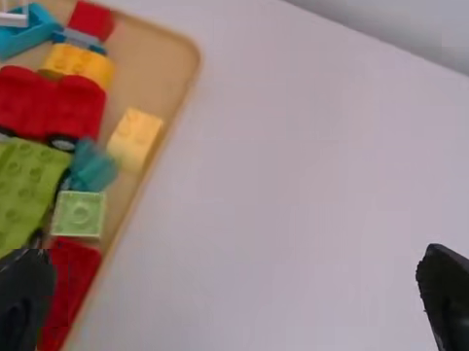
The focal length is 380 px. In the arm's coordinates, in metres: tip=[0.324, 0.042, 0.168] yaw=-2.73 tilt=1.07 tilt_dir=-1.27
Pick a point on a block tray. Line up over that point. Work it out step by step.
Block tray: pixel (167, 52)
Spot straight below the gripper: (173, 341)
Offset right in the picture ≈ -0.028 m
Offset up in the picture ≈ 0.259 m
Picture right, in the arm's axes = (cos(yaw), sin(yaw)) = (cos(-2.73), sin(-2.73)) = (-0.916, -0.400)
Picture up, in the arm's axes = (-sin(yaw), cos(yaw)) = (0.400, -0.916)
Move = offset right × picture right + offset up × picture up = -0.028 × (-0.916, -0.400) + 0.259 × (0.400, -0.916) = (0.129, -0.226) m
New position = tip + move = (0.324, 0.042) + (0.129, -0.226) = (0.453, -0.184) m
Distance to move = √(0.129² + (-0.226)²) = 0.260 m
Lined up before the move (within 0.02 m)? 0.260 ≥ 0.02, so no
